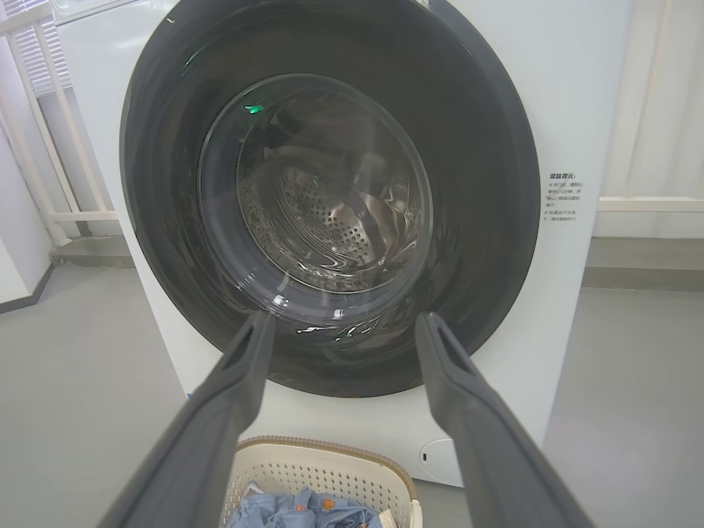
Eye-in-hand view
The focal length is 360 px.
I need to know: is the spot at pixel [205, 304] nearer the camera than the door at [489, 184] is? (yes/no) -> No
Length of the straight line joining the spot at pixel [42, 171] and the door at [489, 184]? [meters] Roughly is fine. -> 1.91
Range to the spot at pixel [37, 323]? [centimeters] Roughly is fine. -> 114
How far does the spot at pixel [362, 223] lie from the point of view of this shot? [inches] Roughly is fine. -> 17
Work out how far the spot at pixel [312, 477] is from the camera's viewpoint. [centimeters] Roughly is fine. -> 50
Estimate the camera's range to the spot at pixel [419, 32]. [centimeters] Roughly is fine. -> 28
